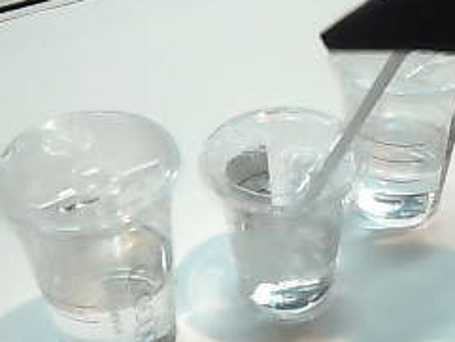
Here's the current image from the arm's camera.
What does the small cup @ <263, 155> measure across? No need to be exact. Tell me briefly.
Answer:
Just about 7 cm.
